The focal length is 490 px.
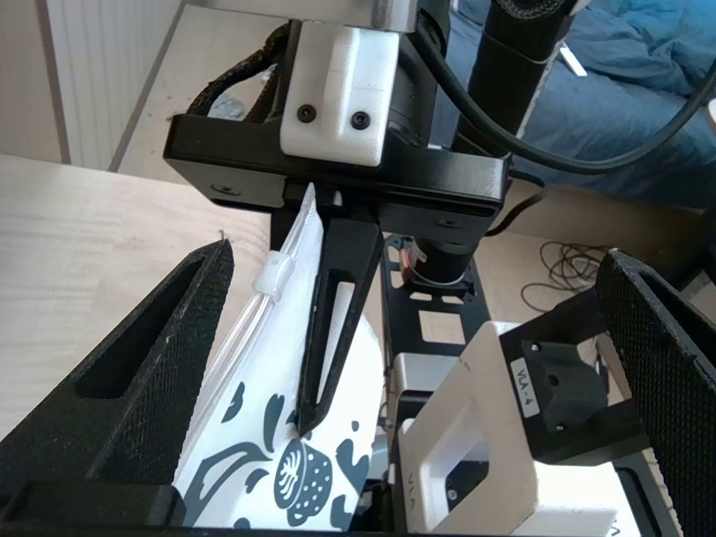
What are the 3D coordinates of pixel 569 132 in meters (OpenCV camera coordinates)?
(0.679, -0.435, 1.530)

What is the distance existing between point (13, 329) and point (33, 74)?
199 millimetres

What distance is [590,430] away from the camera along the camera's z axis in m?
0.26

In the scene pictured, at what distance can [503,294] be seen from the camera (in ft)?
5.32

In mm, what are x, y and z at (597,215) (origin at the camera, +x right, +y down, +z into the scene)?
(913, -199, 1805)

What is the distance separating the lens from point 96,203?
1.355ft

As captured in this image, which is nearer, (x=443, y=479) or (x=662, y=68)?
(x=443, y=479)

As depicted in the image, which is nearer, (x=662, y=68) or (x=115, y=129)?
(x=115, y=129)

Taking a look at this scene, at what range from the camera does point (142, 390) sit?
0.258 feet

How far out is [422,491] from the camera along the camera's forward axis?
448 mm

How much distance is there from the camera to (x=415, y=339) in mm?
605

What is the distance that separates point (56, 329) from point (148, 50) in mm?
1672

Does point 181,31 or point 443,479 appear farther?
point 181,31

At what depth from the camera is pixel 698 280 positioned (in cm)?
27.8

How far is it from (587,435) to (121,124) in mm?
1557

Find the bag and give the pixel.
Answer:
[250, 418]

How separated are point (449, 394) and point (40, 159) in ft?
1.34

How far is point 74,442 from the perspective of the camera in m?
0.07
